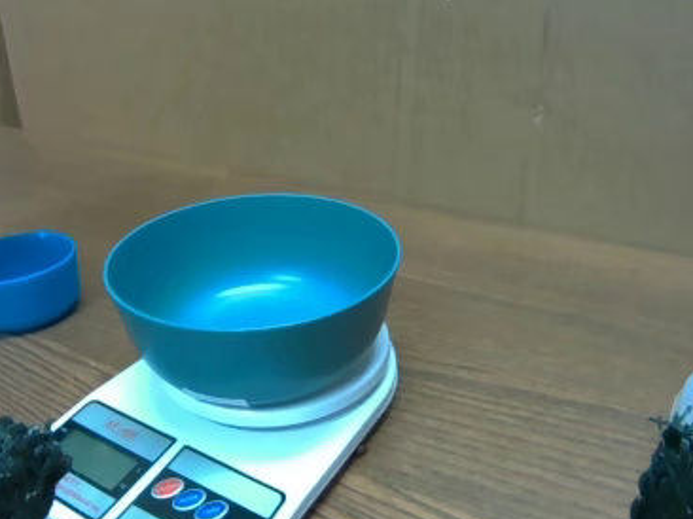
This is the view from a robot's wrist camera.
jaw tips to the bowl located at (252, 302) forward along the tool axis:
29.0 centimetres
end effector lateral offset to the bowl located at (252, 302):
7.2 centimetres to the left
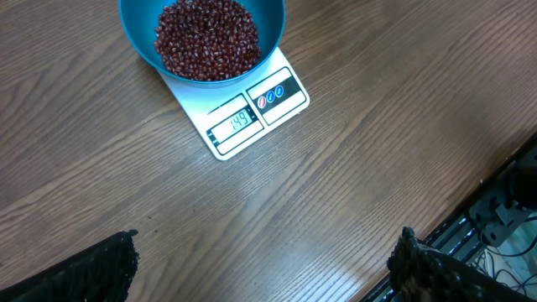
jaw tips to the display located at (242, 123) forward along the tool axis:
26.6 centimetres
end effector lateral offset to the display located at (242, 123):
3.6 centimetres to the left
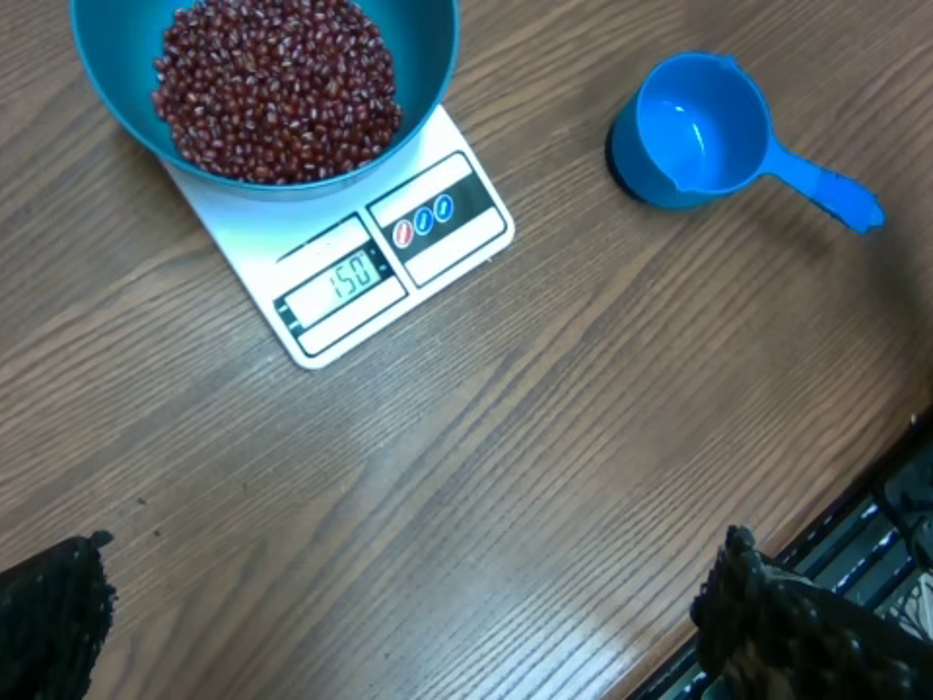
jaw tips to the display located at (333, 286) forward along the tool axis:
26.2 centimetres
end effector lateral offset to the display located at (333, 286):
4.7 centimetres to the left
